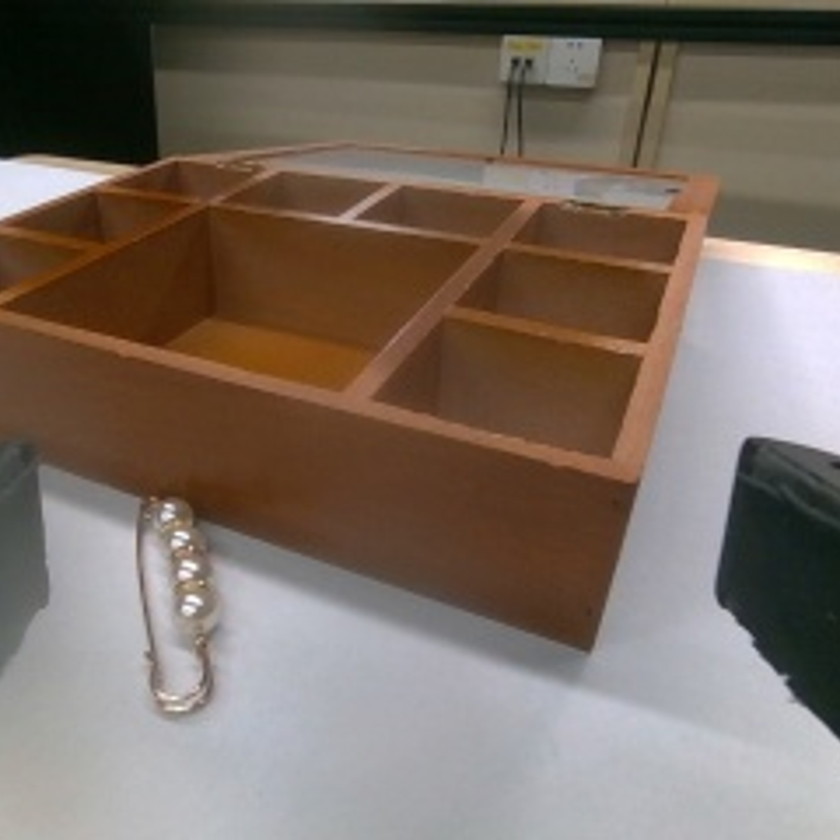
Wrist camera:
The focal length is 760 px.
[request] Where in the image do you see a pearl pin, and how far from the camera (in m)?
[reply] x=180, y=600, 0.196 meters
[request] Give the pixel coordinates of the box.
[reply] x=274, y=474
